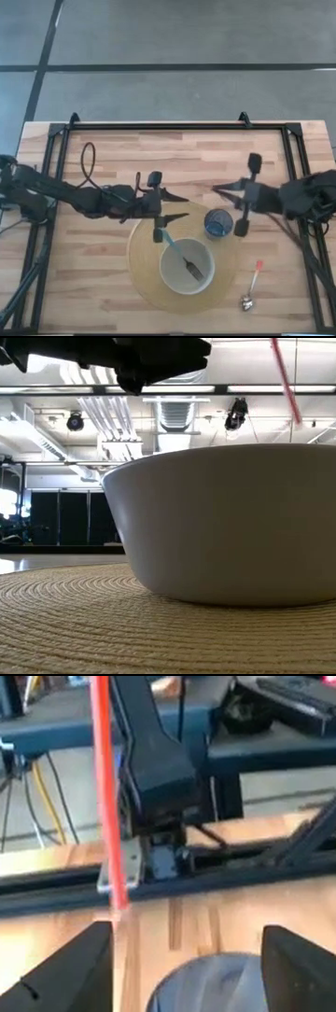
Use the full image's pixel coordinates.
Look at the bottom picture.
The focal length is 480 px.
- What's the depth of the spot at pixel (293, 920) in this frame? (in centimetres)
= 49.2
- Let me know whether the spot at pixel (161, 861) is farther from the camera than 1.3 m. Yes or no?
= no
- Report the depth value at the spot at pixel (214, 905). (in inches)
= 21.0
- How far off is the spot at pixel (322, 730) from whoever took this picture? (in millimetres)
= 783
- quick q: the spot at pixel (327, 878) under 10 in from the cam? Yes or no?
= no
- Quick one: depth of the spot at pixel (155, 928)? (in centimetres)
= 51.4
